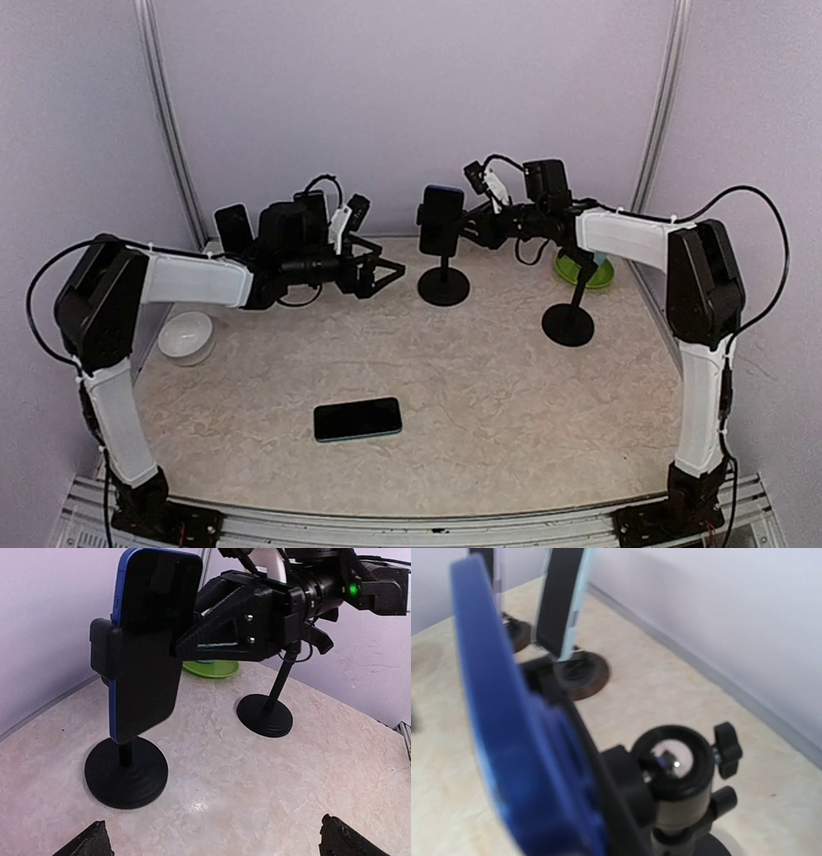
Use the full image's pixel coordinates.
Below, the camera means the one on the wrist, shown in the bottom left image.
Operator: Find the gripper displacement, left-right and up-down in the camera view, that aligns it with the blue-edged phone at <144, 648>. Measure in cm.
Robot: left 4.5; up 5.6
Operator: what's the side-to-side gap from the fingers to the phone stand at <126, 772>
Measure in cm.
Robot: left 10.8
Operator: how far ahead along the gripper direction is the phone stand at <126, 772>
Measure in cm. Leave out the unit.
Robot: 17.3
